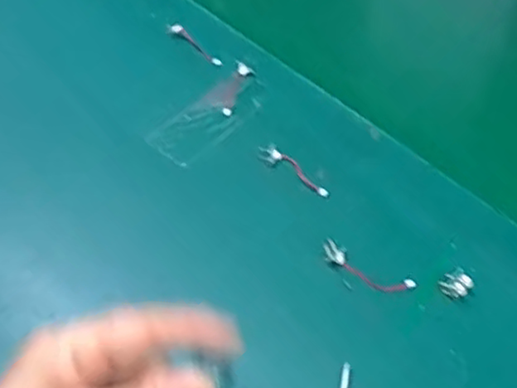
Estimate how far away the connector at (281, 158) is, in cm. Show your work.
Endpoints: (259, 149), (328, 191)
Actual size ≈ 5.8 cm
Size in the image = √((328 - 259)² + (191 - 149)²) = 81 px
Focal length ≈ 630 px
Depth = focal length · actual size / size in the image = 630 · 5.8 / 81 = 45.1 cm
